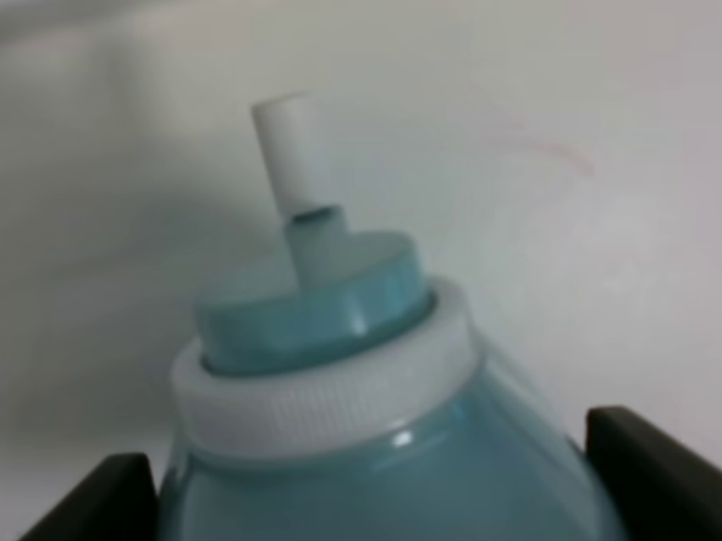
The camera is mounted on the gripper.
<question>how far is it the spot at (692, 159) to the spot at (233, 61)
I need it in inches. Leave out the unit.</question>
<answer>4</answer>
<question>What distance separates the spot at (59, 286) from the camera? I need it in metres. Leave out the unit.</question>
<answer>0.18</answer>
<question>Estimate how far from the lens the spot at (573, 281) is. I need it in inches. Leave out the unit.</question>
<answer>7</answer>
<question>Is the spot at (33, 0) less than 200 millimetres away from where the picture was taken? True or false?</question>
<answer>true</answer>
